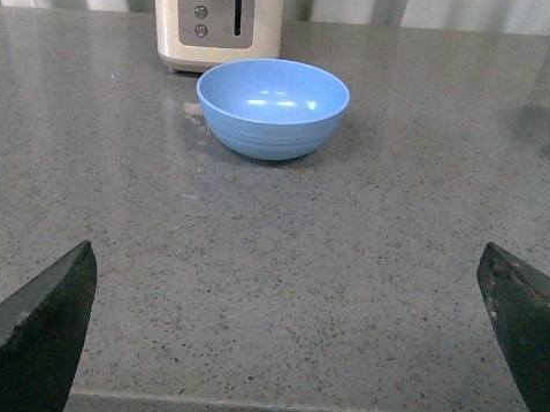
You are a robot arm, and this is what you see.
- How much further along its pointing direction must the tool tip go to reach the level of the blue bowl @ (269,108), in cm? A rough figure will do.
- 35 cm.
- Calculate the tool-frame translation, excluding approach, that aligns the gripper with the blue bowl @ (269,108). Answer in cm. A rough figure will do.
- Right by 2 cm and down by 12 cm.
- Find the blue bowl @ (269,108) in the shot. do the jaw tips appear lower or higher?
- Lower.
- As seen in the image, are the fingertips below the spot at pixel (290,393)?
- No.
